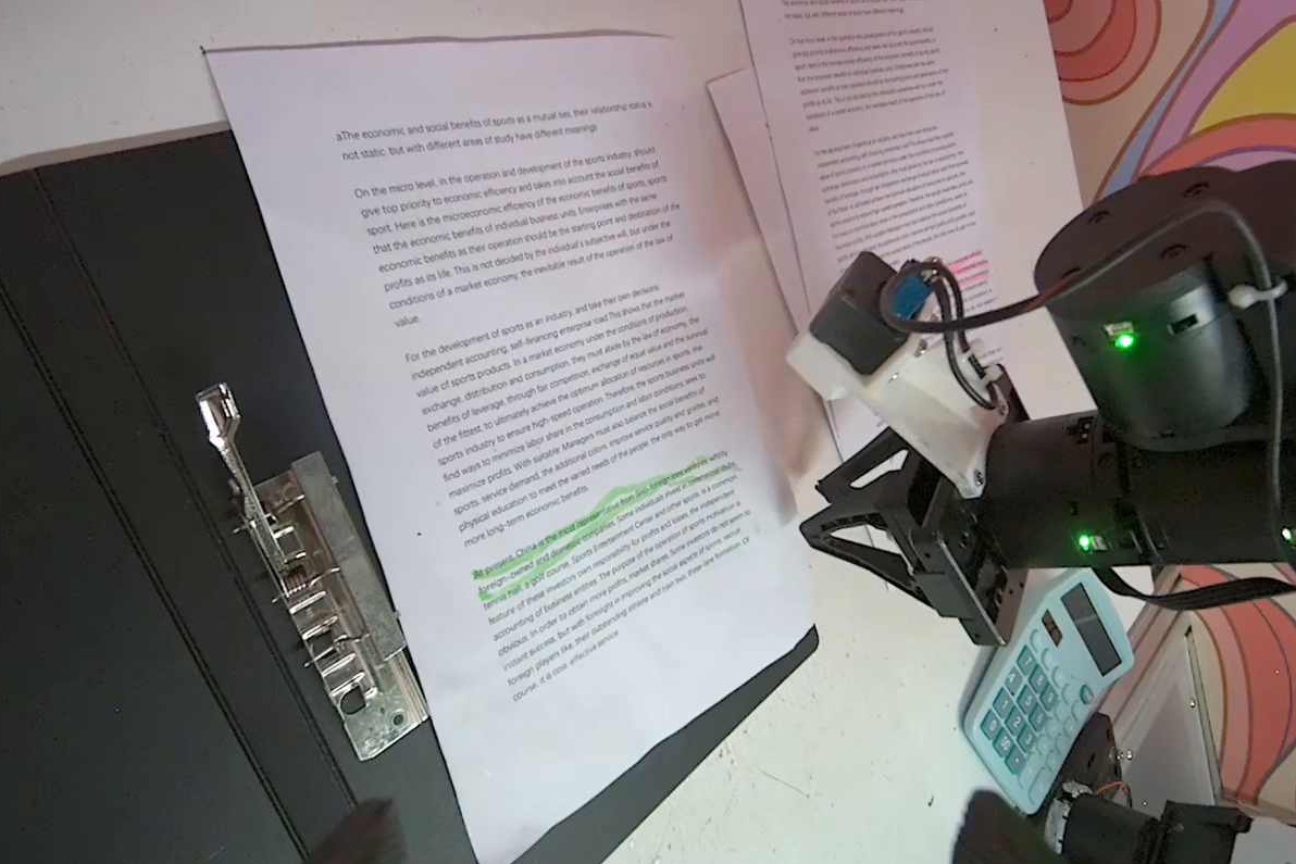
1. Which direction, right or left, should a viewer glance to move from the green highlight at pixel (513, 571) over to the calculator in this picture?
right
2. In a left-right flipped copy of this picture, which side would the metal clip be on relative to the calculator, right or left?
right
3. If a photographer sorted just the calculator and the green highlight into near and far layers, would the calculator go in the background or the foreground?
the background
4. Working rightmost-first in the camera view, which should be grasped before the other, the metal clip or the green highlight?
the green highlight
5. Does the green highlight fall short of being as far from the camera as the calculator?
yes
